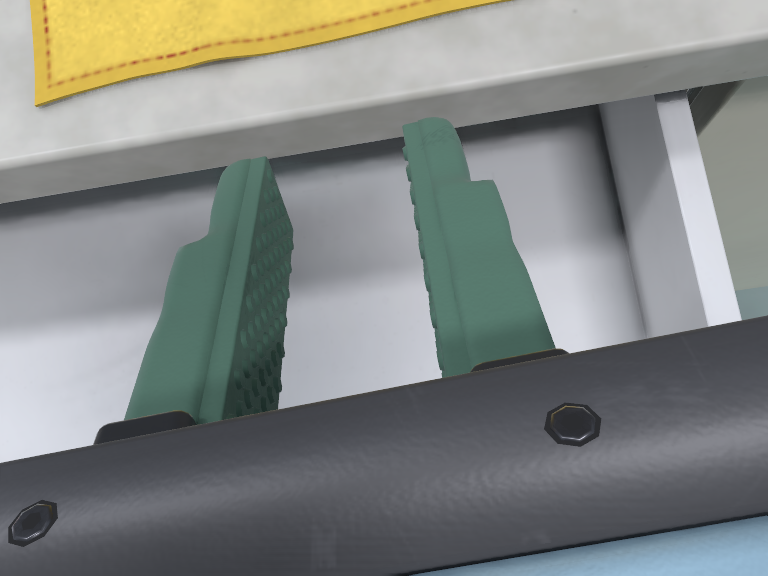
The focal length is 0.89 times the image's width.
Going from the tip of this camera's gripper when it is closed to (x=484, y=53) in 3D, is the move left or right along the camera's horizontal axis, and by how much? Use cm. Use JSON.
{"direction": "right", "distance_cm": 3.9}

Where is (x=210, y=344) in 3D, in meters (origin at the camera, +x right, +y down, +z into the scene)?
(-0.025, 0.008, 0.099)

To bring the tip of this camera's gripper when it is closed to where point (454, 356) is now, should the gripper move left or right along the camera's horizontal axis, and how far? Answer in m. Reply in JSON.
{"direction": "right", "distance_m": 0.017}

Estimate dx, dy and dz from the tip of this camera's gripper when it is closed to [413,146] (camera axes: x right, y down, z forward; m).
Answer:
(0.014, -0.004, -0.016)

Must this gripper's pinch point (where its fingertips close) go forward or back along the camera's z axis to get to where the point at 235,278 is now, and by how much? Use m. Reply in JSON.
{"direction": "back", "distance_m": 0.038}

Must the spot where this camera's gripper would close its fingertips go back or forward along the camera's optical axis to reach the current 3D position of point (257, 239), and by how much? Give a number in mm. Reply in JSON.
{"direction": "back", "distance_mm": 28}

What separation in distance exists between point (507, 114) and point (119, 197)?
8.94 inches

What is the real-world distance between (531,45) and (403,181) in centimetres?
14.8

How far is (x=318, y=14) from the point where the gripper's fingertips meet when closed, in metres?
0.09

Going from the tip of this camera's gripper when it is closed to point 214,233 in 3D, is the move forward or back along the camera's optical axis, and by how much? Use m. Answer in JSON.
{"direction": "back", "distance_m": 0.027}

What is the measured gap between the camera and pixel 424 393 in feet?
0.22

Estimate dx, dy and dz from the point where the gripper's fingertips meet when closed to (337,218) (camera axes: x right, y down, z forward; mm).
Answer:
(-15, -12, 200)

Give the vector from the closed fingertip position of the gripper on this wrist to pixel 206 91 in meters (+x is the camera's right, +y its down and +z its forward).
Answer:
(-0.047, -0.038, 0.066)

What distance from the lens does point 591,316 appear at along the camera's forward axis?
32.8 centimetres

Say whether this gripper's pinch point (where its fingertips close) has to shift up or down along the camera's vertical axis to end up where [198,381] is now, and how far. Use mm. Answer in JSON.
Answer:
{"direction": "down", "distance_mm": 36}

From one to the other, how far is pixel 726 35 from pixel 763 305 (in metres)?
0.98

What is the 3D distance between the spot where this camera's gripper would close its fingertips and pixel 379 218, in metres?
0.20

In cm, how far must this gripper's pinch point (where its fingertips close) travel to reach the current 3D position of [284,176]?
21.5

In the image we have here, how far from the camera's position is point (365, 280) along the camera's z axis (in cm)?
34.3

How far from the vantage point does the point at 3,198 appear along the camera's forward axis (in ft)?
0.80
